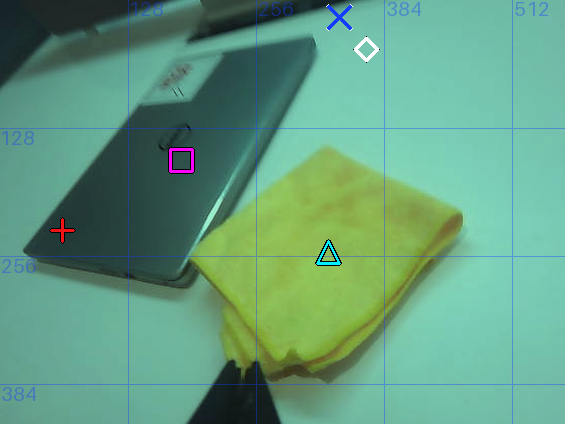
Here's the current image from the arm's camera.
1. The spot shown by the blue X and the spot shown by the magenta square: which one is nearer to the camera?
spot shown by the magenta square
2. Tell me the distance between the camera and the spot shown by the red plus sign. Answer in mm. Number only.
488
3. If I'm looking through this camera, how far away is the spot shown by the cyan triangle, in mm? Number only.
324
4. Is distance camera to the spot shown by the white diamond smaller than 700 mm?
yes
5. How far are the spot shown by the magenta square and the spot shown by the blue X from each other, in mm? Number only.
274
